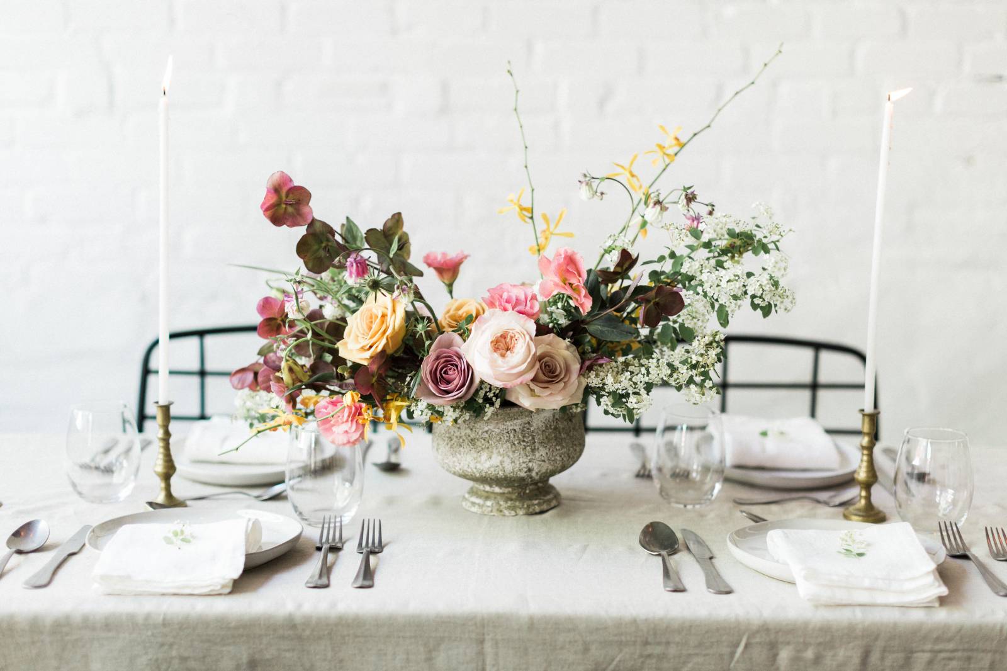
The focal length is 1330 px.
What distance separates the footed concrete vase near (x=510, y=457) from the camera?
About 164.1 cm.
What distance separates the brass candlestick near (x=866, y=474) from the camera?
About 168.4 cm.
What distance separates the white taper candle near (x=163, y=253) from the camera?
About 164.7 cm.
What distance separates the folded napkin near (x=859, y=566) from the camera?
About 144.7 cm.
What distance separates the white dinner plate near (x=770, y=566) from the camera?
About 147.9 cm.
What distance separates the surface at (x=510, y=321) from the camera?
About 152.8 cm.
